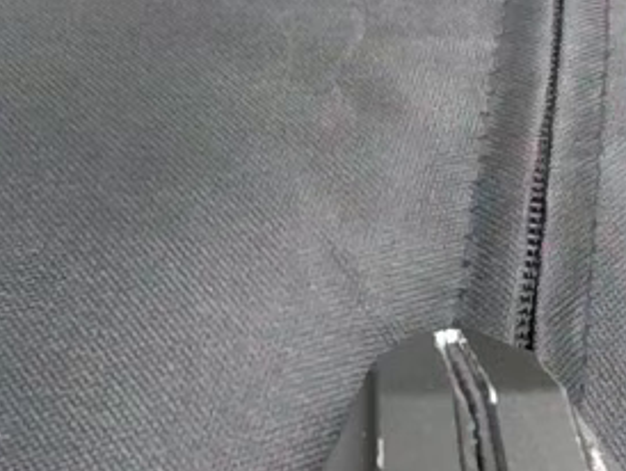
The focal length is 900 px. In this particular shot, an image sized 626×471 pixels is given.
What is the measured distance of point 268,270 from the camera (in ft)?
0.359

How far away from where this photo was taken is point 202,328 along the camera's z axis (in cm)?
10.4

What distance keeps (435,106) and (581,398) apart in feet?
0.170

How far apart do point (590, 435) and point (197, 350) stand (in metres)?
0.047

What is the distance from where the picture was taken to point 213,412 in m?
0.098

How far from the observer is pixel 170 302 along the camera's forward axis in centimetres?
10.7

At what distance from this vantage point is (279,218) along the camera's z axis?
0.378ft

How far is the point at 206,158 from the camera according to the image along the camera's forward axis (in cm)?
12.4

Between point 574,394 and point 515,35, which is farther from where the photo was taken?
point 515,35

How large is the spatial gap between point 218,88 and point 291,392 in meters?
0.054

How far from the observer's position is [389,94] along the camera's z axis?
13.2 centimetres

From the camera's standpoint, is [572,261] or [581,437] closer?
[581,437]

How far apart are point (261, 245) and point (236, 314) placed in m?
0.011

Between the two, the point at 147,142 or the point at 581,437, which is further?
the point at 147,142

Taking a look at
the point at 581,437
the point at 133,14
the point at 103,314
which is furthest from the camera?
the point at 133,14

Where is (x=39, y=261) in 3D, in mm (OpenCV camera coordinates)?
(-33, 3, 113)

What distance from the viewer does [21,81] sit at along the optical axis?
14.3 centimetres

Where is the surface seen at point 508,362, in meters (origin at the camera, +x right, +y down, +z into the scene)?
(0.018, 0.012, 0.082)

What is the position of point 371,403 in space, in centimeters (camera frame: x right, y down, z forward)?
(0.5, 1.4, 7.7)

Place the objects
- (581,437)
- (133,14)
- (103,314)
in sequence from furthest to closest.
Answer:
(133,14) > (103,314) > (581,437)

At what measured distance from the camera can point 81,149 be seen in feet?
0.420

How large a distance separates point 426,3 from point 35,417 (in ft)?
0.299
